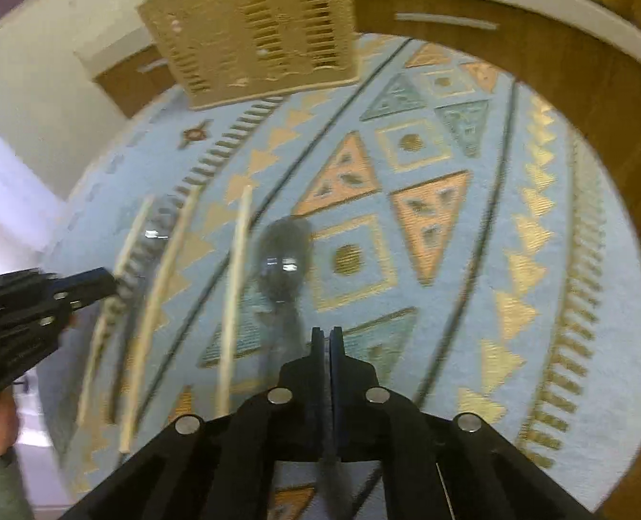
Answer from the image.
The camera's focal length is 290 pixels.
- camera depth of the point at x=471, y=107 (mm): 201
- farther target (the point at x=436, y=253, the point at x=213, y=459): point at x=436, y=253
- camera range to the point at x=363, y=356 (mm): 137
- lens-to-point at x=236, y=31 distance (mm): 187
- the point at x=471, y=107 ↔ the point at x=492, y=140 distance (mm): 43
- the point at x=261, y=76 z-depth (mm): 233
